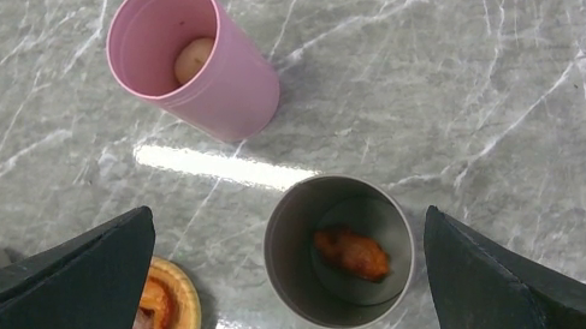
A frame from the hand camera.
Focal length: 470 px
* **the pink cup at x=215, y=79 length:** 17.9 cm
* **estimated 3D distance, the pink cup at x=215, y=79 to the grey cup at x=282, y=271:** 16.2 cm
* **the pink cup at x=215, y=79 width estimate:** 9.6 cm
* **the pale ball at x=193, y=58 depth value:** 47.7 cm
* **the pink cup at x=215, y=79 z-depth:** 38.6 cm
* **the grey cup at x=282, y=271 z-depth:** 35.2 cm
